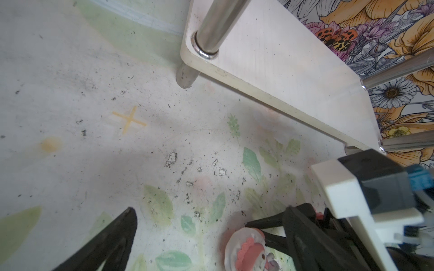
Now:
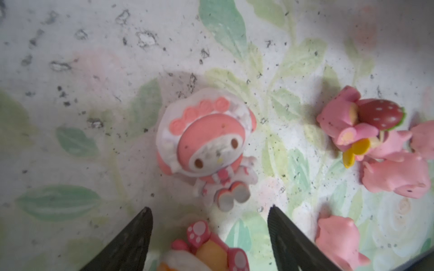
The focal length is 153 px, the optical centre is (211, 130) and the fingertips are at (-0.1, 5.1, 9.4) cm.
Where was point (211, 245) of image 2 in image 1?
out of view
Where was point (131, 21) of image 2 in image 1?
[217, 164]
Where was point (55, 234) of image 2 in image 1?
out of view
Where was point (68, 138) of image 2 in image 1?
[185, 222]
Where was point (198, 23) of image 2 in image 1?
[242, 165]
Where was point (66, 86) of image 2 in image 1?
[189, 193]
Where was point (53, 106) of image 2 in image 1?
[183, 203]
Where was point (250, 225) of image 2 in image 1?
out of view
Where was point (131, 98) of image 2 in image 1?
[213, 201]
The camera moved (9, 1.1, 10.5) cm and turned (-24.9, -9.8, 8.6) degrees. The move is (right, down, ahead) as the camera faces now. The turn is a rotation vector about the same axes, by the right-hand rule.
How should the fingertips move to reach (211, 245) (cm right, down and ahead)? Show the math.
In image 1: out of view, so can't triangulate
Depth by eye ≈ 9.7 cm
Right of the camera ≈ 0.0 cm
Down from the camera ≈ 6.9 cm
From the fingertips = (right, down, depth) − fingertips = (0.0, 6.9, 9.7) − (-0.1, 5.1, 9.4) = (0.1, 1.8, 0.3) cm
If I closed now, would that point be between the fingertips? maybe
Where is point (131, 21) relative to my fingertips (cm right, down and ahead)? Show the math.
In image 1: (217, 164)
Lens distortion: small
Corrected for the turn = (217, 164) rotated by (24.9, 9.8, -8.6) degrees = (244, 93)
Disparity in x = 244 − 131 = 113 px
Pixels from centre = 244 − 211 = 33 px
Depth = (focal length × move right − pixels from centre × move ahead) ÷ disparity = (153 × 9 − 33 × 10.5) ÷ 113 = (1377 − 346.5) ÷ 113 = 1030.5 ÷ 113 = 9.1 cm
Right of the camera ≈ -4.8 cm
Down from the camera ≈ -6.1 cm
From the fingertips = (right, down, depth) − fingertips = (-4.8, -6.1, 9.1) − (-0.1, 5.1, 9.4) = (-4.7, -11.2, -0.3) cm
If I closed now, would that point be between the fingertips? no
